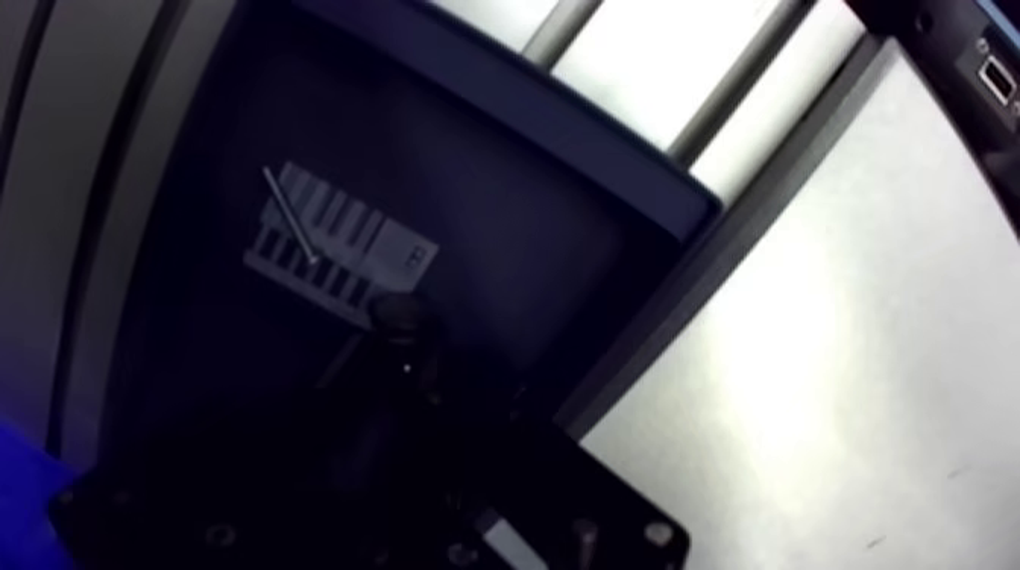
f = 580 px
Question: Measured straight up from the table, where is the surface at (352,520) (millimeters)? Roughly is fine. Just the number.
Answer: 91

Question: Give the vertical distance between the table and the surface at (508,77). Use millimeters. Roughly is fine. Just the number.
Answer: 22

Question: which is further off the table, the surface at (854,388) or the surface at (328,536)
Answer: surface at (328,536)

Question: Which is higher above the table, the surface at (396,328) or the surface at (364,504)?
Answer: surface at (364,504)

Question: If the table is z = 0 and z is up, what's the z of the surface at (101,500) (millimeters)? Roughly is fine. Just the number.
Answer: 91

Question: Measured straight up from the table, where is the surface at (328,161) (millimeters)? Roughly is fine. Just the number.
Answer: 0

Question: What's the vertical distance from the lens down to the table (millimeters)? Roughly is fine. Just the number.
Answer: 154

